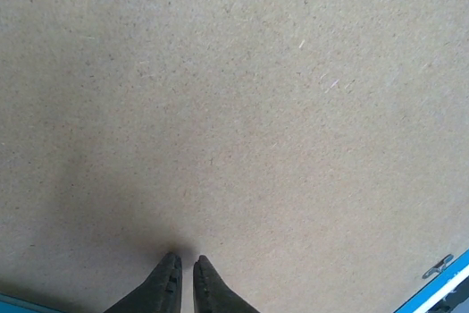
To line the gripper up with the brown fibreboard backing at pixel (307,138), it needs to move four centimetres right.
